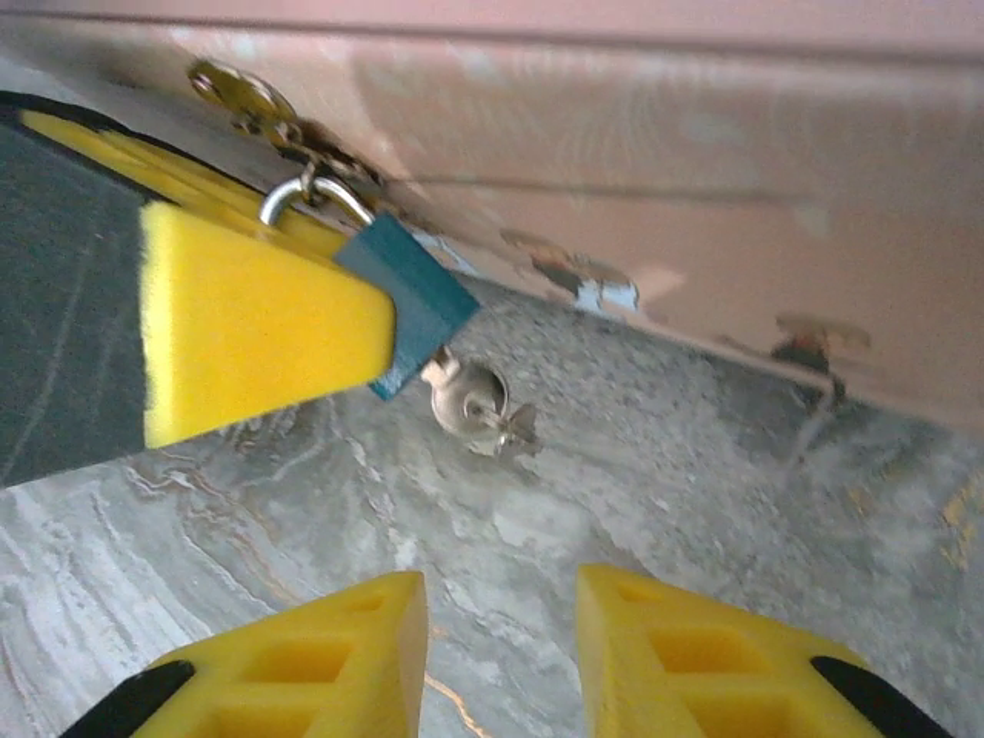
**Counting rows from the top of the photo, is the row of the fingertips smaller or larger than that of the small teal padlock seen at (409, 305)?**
The row number is larger for the fingertips.

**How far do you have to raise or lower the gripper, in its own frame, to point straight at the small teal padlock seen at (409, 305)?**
The TCP, moving up or down in the gripper's own frame to center on the small teal padlock seen at (409, 305), needs to go 3.8 centimetres up.

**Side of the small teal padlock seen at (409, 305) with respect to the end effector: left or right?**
For the small teal padlock seen at (409, 305), it's left.

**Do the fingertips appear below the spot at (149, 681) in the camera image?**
No.

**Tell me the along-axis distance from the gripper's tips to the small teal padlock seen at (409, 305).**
2.9 centimetres along the approach axis.

